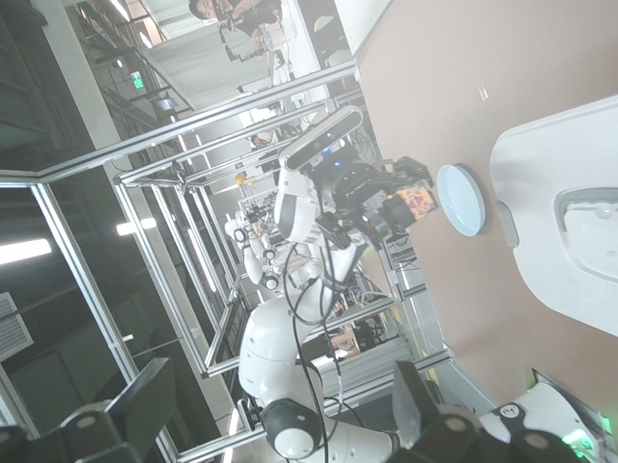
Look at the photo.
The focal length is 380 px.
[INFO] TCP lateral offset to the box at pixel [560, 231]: right 28.3 cm
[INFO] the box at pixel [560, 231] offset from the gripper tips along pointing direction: 24.1 cm
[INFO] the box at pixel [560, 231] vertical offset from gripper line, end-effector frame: up 3.3 cm
